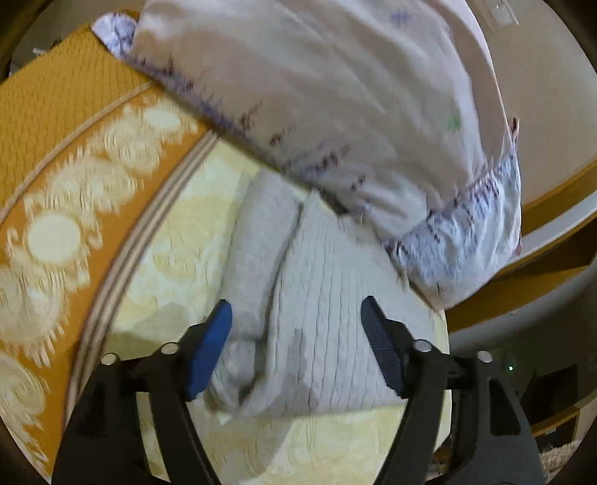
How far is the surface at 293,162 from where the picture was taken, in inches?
9.9 in
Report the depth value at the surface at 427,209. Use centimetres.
34.9 cm
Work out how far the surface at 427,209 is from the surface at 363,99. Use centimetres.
24.9 cm
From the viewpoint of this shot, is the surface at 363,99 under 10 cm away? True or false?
false
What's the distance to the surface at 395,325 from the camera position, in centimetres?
8.7 cm
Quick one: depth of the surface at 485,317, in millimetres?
1225 mm
